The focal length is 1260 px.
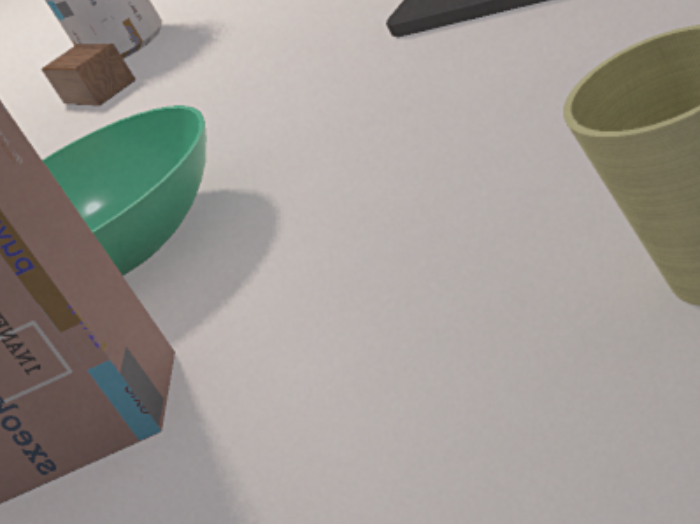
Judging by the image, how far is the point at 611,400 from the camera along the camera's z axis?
0.423 metres

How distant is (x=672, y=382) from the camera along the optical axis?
41.5cm

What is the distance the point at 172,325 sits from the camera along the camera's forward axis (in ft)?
2.057

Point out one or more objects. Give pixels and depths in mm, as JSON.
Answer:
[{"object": "cup", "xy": [692, 162], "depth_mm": 395}]

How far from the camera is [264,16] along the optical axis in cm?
99.9

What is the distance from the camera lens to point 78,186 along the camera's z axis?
78.4cm

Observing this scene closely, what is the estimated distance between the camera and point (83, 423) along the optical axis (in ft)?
1.784
